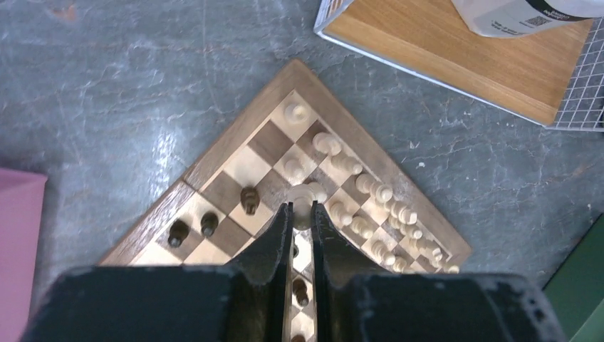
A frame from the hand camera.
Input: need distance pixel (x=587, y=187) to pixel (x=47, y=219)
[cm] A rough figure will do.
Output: approx 61 centimetres
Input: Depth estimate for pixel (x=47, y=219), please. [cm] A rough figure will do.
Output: Around 27 centimetres.
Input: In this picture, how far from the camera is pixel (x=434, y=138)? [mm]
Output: It's 336 millimetres away.
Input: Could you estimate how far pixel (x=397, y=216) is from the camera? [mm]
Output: Around 265 millimetres.
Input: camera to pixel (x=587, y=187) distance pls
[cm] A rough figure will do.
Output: About 40 centimetres.
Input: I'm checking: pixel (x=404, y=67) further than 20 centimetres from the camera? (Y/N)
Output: Y
